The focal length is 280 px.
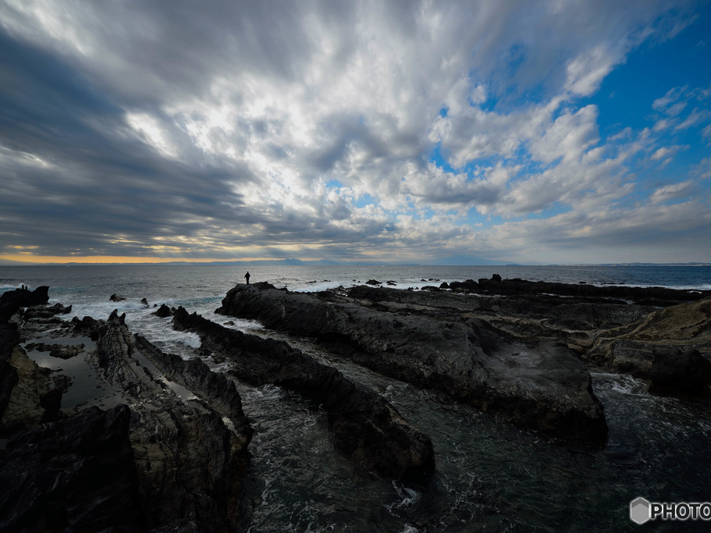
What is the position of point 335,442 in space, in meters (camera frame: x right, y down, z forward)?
(-0.51, 4.86, 7.69)

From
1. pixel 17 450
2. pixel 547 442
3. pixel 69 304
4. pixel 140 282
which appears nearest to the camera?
pixel 17 450

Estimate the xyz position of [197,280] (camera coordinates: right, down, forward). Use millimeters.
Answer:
(-44018, 4326, 81161)

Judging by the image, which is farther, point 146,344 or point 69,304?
point 69,304

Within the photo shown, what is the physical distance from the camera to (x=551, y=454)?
712cm

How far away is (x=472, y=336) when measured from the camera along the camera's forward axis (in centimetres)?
1286

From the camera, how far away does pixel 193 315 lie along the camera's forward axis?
21.6 m

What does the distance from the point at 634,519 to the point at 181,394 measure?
1247cm

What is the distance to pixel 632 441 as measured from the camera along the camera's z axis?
24.3 feet

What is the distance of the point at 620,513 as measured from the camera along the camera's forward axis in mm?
5377

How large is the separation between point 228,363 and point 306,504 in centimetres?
961

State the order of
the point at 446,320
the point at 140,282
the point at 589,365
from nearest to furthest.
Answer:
the point at 589,365 → the point at 446,320 → the point at 140,282

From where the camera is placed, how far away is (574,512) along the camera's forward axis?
5.40 metres

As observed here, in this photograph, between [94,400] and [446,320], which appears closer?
[94,400]

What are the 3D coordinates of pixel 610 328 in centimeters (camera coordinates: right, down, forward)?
(1742, 433, 1823)

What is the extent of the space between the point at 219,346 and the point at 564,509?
15873 mm

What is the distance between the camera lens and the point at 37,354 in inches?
615

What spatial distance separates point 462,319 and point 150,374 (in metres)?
18.4

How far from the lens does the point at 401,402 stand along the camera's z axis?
10.0m

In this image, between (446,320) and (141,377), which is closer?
(141,377)

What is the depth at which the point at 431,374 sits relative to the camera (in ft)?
36.4

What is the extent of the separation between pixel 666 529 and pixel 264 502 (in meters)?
7.80

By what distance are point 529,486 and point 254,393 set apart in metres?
9.03
